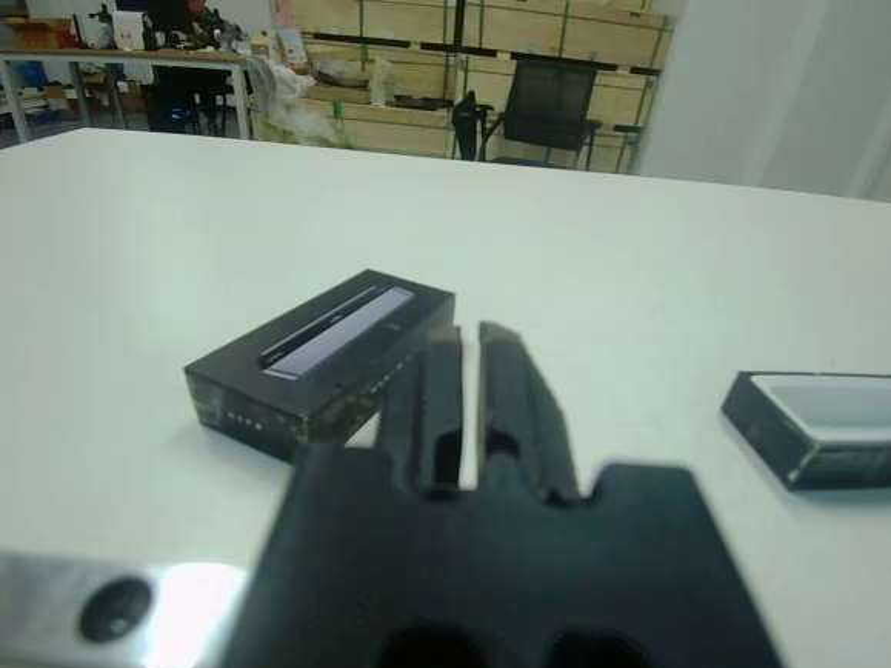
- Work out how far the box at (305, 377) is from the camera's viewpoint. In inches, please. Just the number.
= 6.6
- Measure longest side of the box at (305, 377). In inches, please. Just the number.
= 4.8
